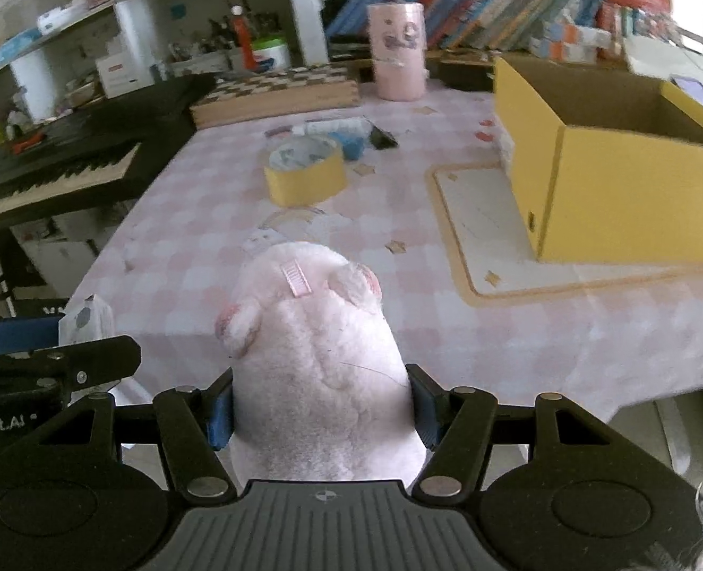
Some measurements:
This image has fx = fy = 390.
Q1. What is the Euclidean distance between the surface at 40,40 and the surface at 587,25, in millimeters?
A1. 1291

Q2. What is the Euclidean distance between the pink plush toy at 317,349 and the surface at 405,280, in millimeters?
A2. 209

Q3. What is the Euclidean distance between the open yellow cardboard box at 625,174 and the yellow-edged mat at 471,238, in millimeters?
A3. 143

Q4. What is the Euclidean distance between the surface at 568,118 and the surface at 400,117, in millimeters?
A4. 242

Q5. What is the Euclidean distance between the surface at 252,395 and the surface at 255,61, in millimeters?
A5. 770

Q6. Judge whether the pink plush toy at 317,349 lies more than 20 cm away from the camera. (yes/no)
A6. no

